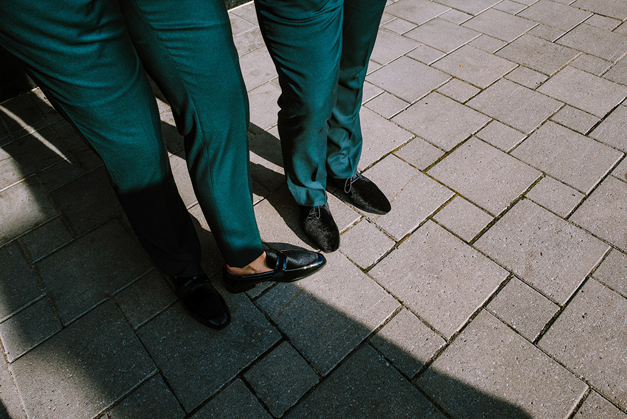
Estimate the actual length of the loafer at (280, 271). (in cm)
=> 28
i wonder if the loafer at (280, 271) is wider than 18 centimeters
=> nope
is the grey paving stone at (206, 347) thinner than 10 centimeters across
=> nope
Planning a pinch grasp on the rectangular paver at (439, 277): how wide is it in cm?
=> 25
How far is the loafer at (280, 271) from me, looking through this camera in cm?
=> 141
